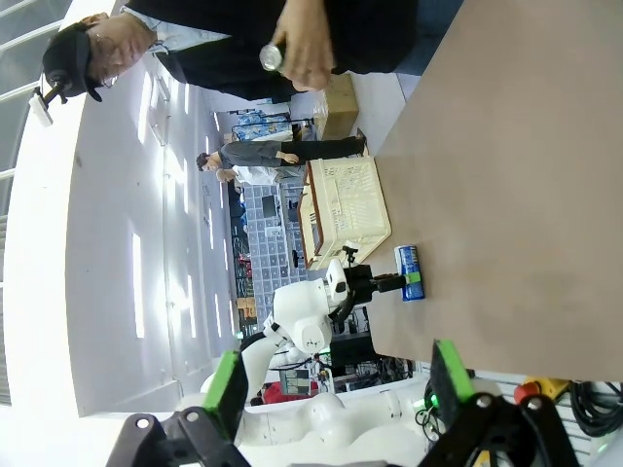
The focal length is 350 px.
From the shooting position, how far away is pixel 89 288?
7.080 feet

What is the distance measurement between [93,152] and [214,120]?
3.908m

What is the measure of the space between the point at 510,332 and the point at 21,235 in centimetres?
263.6

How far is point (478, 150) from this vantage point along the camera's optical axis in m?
0.500

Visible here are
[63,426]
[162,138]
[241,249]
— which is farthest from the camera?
[241,249]

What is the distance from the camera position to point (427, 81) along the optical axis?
2.024 feet

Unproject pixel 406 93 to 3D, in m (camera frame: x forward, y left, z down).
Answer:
(3.012, -0.841, -1.373)

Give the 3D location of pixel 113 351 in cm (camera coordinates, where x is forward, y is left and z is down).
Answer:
(235.6, 158.1, 86.0)

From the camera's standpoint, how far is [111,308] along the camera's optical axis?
2.473 metres

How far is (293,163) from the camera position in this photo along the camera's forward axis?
3.216m

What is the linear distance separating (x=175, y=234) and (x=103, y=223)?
212.2cm

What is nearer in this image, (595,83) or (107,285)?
(595,83)

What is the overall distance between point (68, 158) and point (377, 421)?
7.986 feet

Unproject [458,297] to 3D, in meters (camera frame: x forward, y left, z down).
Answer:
(0.621, -0.269, 0.104)

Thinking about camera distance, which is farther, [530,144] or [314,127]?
[314,127]

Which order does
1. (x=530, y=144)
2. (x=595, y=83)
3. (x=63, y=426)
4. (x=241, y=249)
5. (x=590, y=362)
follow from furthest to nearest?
(x=241, y=249)
(x=63, y=426)
(x=530, y=144)
(x=590, y=362)
(x=595, y=83)

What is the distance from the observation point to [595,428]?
35.6cm

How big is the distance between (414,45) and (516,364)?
73.4cm

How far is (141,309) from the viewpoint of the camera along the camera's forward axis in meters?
3.128

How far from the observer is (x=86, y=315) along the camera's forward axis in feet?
6.682

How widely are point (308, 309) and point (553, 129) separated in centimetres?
58.5

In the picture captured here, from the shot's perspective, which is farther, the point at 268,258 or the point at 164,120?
the point at 268,258

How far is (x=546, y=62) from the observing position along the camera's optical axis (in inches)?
12.37
